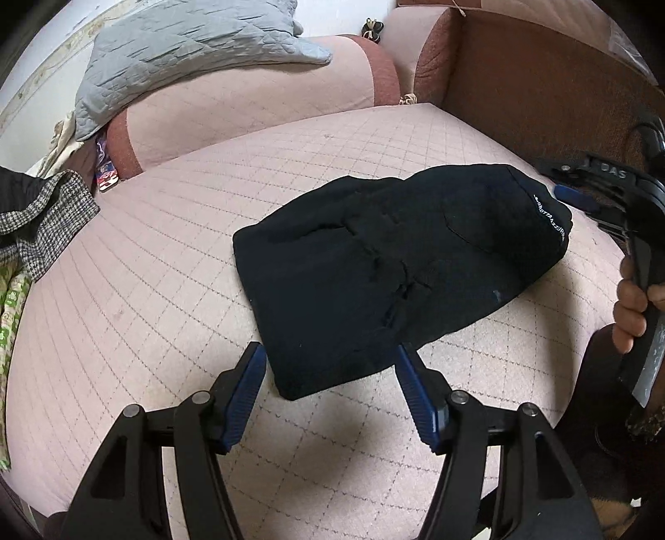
Depth-wise, the spot at (281, 383) or the spot at (317, 189): which comes first?
Answer:
The spot at (281, 383).
distance the spot at (281, 383) and the spot at (156, 131)
Round it. Spell it out.
Answer:
Sixty-three centimetres.
Give the 3D distance separating the spot at (172, 252) and the spot at (472, 96). Round it. Spell it out.
Answer:
Eighty-one centimetres.
Find the difference in distance from the camera, the spot at (472, 96) versus the spot at (315, 405). Round it. Spell it out.
Answer:
Thirty-four centimetres.
At what distance from the camera does the spot at (156, 131) appear? Round it. Spell it out.
Answer:
Forty-three centimetres.
How far is the spot at (315, 405) located from the spot at (317, 189)? Round it. Spell it out.
Answer:
Twenty-four centimetres.
Now determine: the spot at (172, 252) or the spot at (304, 173), which is farther from the camera?
Answer:
The spot at (304, 173).
